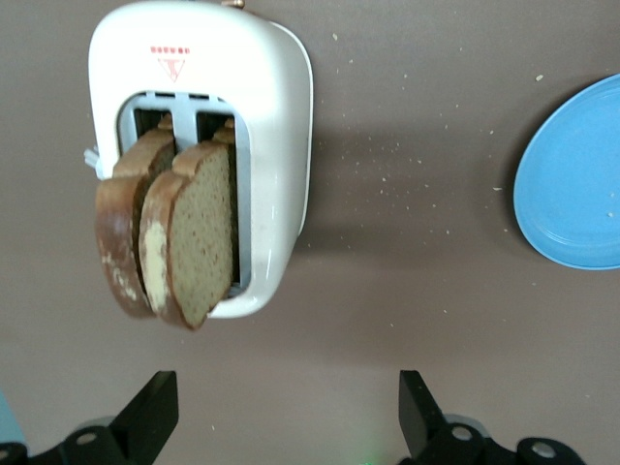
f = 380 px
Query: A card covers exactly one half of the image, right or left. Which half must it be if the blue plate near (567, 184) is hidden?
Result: Right.
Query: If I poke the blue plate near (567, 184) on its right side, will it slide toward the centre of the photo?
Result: Yes.
